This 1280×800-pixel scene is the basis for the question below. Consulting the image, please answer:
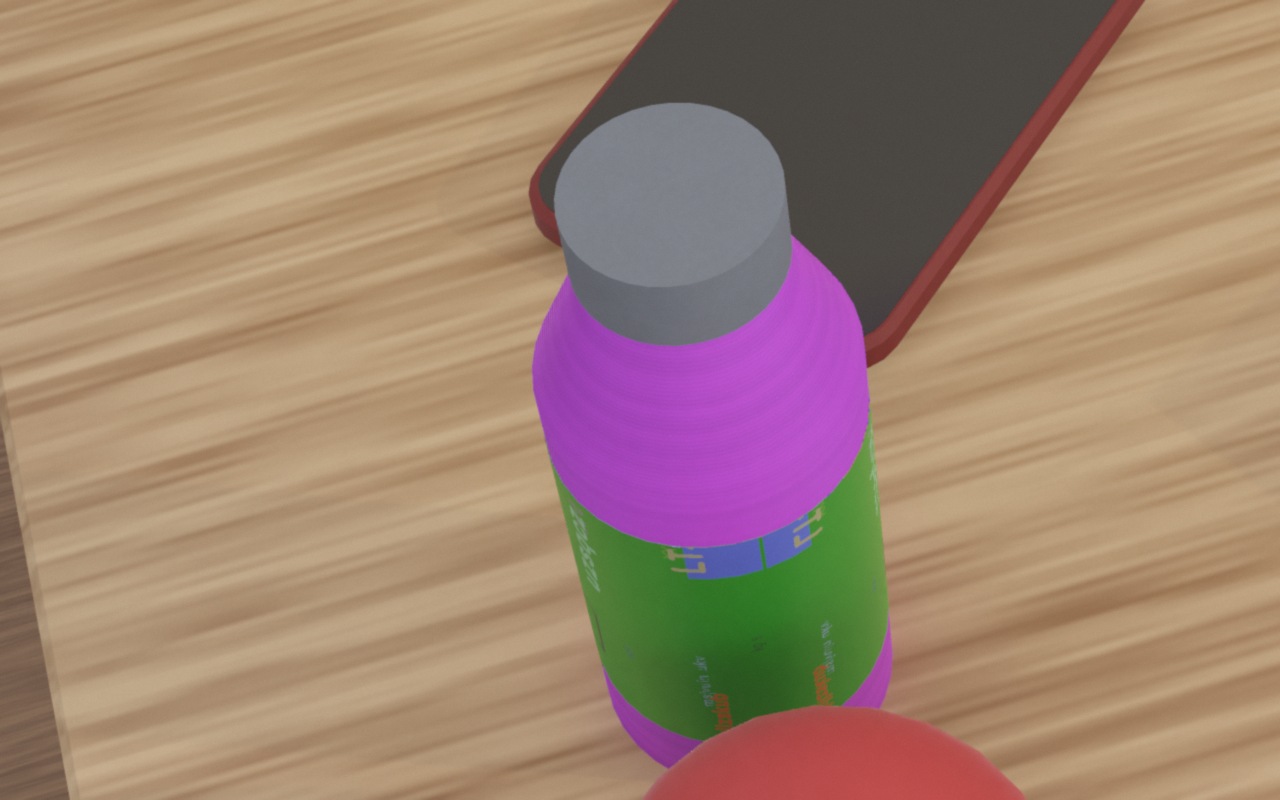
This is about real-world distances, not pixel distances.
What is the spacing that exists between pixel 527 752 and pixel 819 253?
0.103 m

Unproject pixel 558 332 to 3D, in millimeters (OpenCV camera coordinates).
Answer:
(-11, -9, 421)

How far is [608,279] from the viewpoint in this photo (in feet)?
1.294

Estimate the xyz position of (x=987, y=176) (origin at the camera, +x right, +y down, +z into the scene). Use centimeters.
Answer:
(6.1, -3.9, 54.0)

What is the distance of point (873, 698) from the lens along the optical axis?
48.8 cm

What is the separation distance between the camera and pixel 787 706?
1.538 ft

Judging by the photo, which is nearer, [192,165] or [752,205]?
[752,205]

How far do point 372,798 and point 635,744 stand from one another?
0.141 ft

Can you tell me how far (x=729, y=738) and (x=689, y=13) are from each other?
0.592ft

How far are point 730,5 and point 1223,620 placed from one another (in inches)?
5.94

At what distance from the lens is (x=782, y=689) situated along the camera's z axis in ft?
1.523

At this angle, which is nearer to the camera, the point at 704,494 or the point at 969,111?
the point at 704,494

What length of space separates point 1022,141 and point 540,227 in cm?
8.6

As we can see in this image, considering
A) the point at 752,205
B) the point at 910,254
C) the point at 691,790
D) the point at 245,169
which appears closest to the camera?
the point at 752,205

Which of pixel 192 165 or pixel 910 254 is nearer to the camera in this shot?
pixel 910 254

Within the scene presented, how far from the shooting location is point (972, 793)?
42.1 cm

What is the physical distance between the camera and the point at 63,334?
554 millimetres

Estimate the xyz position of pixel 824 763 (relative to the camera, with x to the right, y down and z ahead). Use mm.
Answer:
(25, 49, 420)

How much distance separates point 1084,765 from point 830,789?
0.081 m

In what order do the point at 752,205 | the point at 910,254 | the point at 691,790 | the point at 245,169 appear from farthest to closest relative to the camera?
the point at 245,169 > the point at 910,254 > the point at 691,790 > the point at 752,205

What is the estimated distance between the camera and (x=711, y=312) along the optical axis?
0.398m

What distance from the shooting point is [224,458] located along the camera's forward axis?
0.535 meters

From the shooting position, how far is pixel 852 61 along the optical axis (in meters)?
0.558
